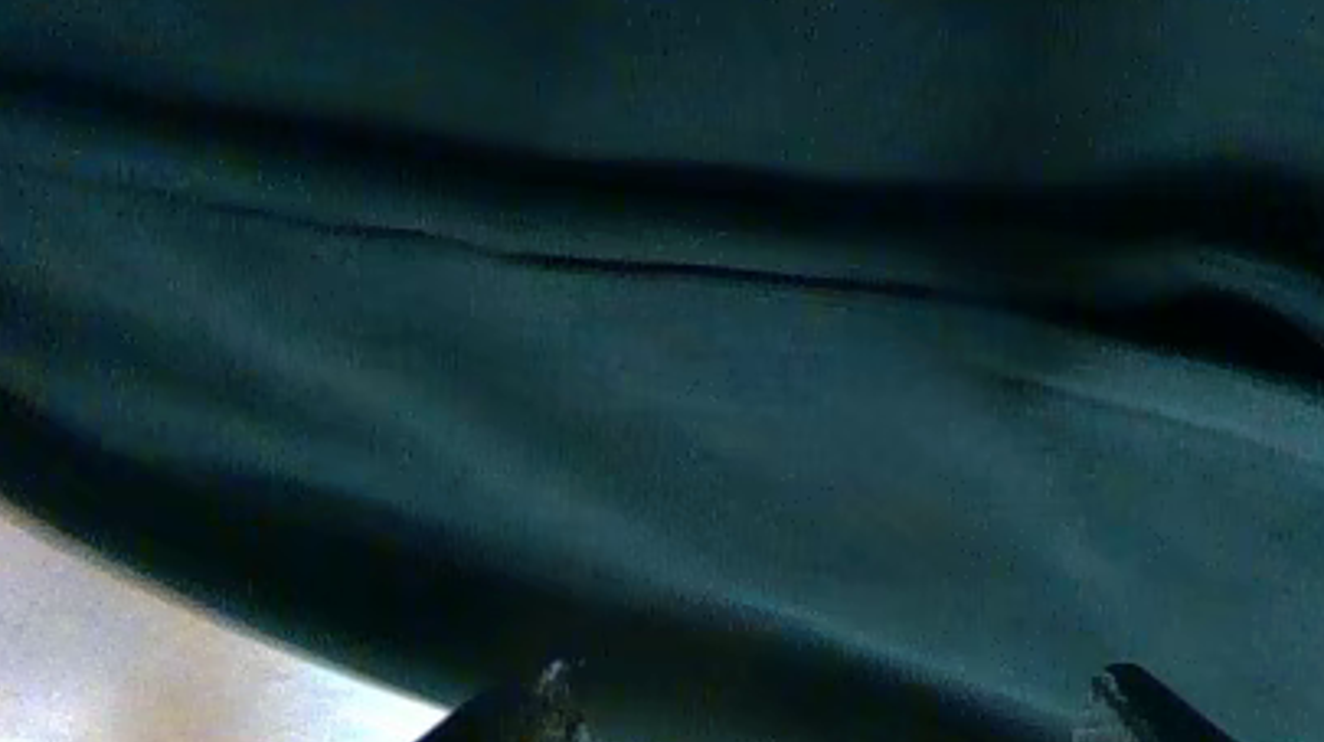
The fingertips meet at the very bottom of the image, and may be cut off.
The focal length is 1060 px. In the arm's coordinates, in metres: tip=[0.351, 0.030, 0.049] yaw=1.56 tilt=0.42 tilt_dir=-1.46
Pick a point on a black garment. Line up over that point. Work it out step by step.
Black garment: at (671, 214)
Going straight down, the gripper lands at: (992, 426)
Error right in the image ≈ -0.047 m
Error up in the image ≈ 0.021 m
Image right, in the arm's axes = (cos(yaw), sin(yaw)) = (cos(1.56), sin(1.56)) = (0.011, 1.000)
Image up, in the arm's axes = (-sin(yaw), cos(yaw)) = (-1.000, 0.011)
Move = error right × image right + error up × image up = -0.047 × (0.011, 1.000) + 0.021 × (-1.000, 0.011) = (-0.022, -0.047) m
New position = tip + move = (0.351, 0.030) + (-0.022, -0.047) = (0.329, -0.017) m
Length of the move = √((-0.022)² + (-0.047)²) = 0.052 m
Already lined up (within 0.02 m)? 0.052 ≥ 0.02, so no
